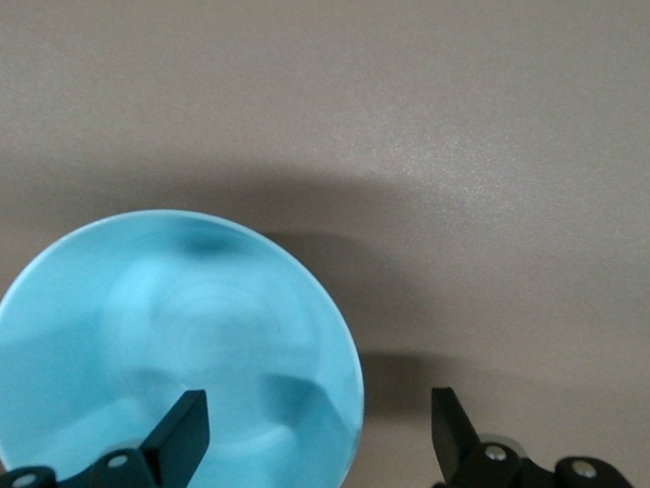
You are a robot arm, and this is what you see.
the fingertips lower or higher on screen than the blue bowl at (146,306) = lower
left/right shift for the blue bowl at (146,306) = left by 7 cm
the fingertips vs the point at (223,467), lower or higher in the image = higher
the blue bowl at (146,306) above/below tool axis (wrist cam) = up by 3 cm
